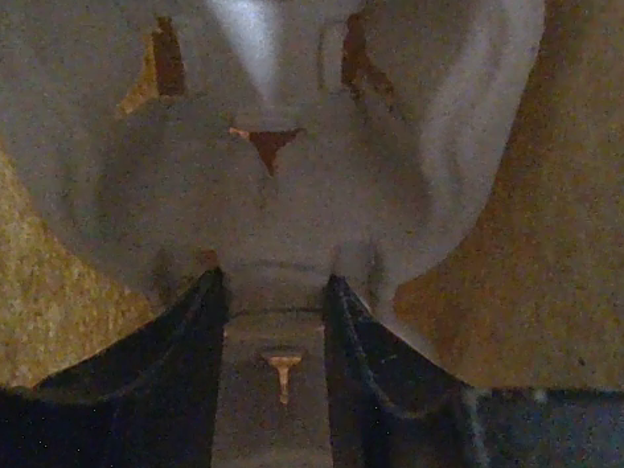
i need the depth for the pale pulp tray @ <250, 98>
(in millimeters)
138
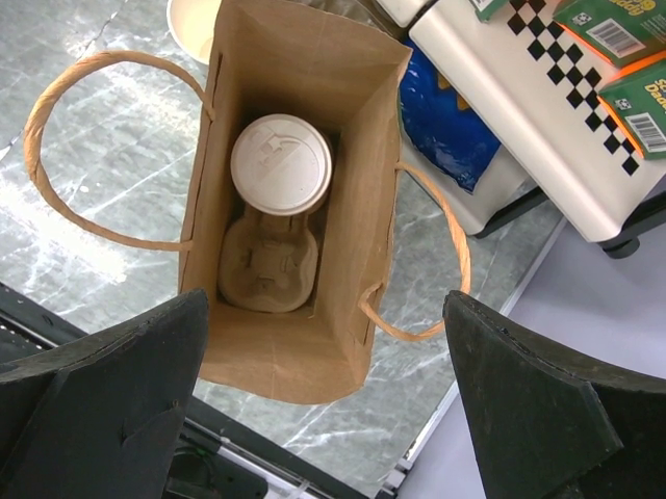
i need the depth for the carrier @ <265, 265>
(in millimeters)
477
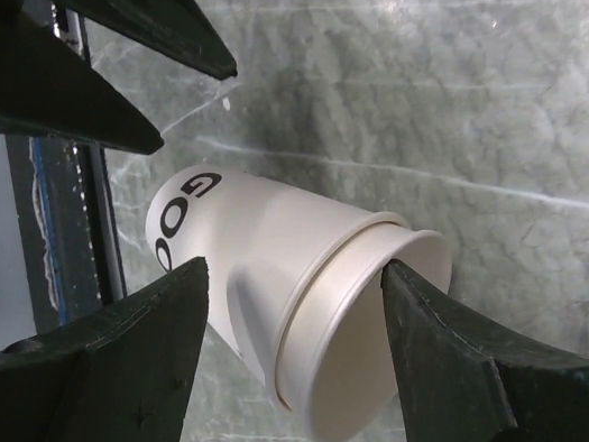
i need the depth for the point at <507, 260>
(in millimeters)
179
